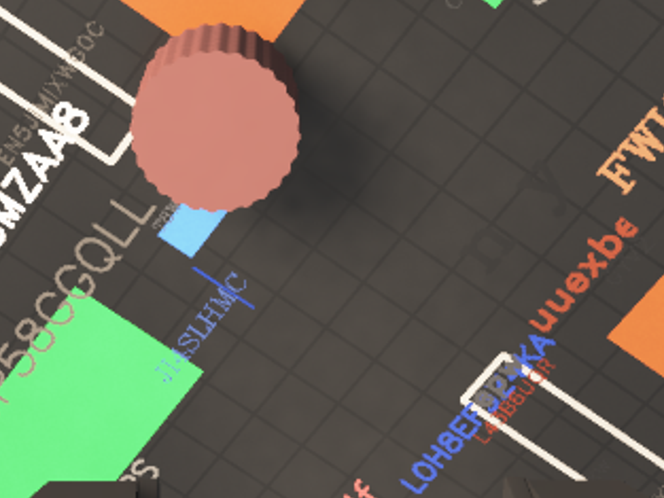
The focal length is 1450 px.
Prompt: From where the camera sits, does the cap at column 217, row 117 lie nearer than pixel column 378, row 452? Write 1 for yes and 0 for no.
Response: 1

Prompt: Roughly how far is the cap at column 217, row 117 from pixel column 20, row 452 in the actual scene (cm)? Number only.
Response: 11.0

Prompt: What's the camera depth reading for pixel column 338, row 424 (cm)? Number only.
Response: 35.8

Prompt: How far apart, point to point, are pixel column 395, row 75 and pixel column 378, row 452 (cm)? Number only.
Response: 9.6

